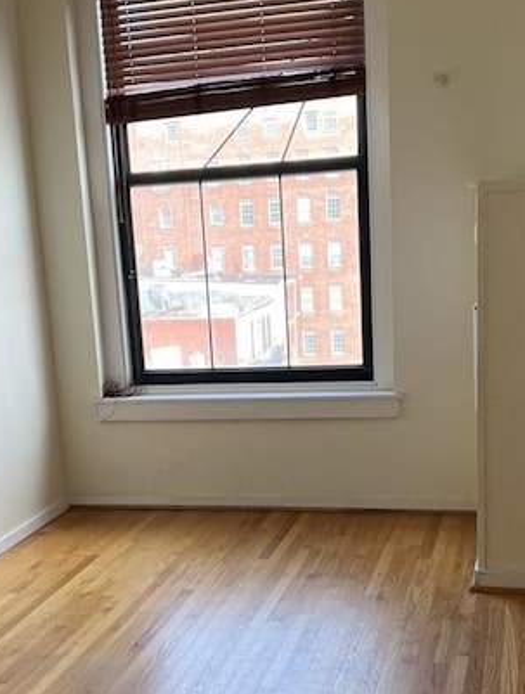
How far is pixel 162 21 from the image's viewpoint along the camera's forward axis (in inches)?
208

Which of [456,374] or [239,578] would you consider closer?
[239,578]

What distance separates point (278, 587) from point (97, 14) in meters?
3.04

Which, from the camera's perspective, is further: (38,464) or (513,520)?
(38,464)

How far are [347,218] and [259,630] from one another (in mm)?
2282

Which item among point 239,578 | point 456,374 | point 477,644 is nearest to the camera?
point 477,644

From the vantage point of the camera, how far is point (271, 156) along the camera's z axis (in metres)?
5.23

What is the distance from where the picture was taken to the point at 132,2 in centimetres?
531

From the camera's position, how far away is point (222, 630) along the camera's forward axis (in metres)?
3.67

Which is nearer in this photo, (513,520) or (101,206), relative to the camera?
(513,520)

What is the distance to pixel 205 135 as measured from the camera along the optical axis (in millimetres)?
5297

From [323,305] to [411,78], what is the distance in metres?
1.14

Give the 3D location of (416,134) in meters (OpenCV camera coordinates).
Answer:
(0.71, -0.97, 4.91)

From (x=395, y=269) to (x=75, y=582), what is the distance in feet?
6.92

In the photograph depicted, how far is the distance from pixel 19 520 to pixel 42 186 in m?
1.71

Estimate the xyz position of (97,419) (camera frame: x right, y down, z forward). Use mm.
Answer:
(-878, 389, 5462)

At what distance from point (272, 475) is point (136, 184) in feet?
5.46

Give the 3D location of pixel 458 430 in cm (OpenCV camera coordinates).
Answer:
(95, 41, 503)

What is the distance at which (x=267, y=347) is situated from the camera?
5.36 metres

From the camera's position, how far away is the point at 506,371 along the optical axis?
385cm

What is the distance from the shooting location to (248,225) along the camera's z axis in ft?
17.3

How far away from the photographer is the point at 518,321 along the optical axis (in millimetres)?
3815

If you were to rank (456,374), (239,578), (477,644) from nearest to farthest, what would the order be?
(477,644)
(239,578)
(456,374)
